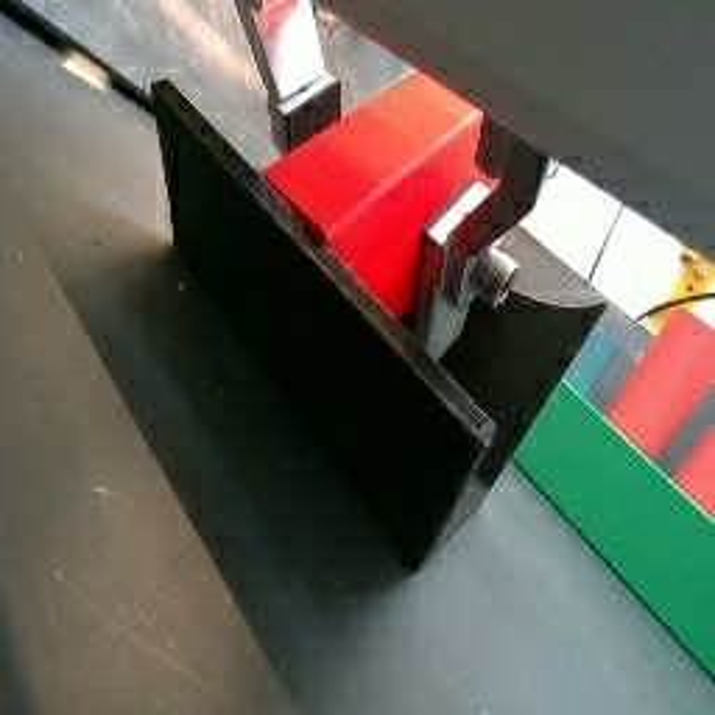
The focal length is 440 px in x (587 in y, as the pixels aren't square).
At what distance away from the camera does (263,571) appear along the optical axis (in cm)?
7.7

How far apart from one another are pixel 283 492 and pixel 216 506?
1.9 centimetres

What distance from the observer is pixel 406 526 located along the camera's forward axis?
4.13 inches

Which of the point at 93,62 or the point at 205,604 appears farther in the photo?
the point at 93,62

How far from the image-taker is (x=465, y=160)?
0.125m

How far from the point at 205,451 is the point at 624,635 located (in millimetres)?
187

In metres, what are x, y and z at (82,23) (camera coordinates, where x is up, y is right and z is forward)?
(0.148, -0.158, 0.256)

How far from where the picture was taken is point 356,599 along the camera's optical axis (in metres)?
0.088

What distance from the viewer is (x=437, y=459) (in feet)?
0.290

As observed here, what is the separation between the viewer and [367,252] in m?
0.108

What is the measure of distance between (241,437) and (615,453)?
0.238 m

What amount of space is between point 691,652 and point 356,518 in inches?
9.19

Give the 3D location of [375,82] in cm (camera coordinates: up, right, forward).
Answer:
(31.0, 3.9, 65.1)

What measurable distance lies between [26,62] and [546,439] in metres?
0.313

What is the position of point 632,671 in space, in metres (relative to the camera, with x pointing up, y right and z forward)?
(-0.087, 0.104, 0.158)

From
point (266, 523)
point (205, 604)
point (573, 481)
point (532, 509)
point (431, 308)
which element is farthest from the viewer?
point (573, 481)

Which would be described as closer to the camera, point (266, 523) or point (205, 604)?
point (205, 604)

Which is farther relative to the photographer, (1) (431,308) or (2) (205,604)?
(1) (431,308)

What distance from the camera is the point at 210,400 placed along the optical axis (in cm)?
10.4

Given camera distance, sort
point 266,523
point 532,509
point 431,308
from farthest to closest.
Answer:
point 532,509 > point 431,308 > point 266,523

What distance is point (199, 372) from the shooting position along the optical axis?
109 millimetres

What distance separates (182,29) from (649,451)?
1.560 ft

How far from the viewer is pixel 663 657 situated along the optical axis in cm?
19.5
